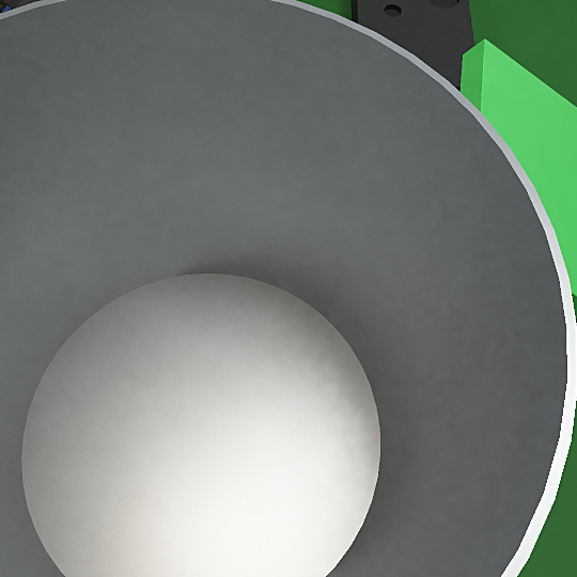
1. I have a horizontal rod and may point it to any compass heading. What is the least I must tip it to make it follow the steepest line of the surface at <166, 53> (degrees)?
86°
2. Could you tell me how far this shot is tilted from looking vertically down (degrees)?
26°
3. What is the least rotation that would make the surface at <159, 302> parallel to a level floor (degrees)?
0°
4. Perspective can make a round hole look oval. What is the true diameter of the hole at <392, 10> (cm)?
1.2 centimetres
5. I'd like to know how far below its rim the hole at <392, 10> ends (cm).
0.4 centimetres
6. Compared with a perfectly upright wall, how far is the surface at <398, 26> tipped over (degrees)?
90°
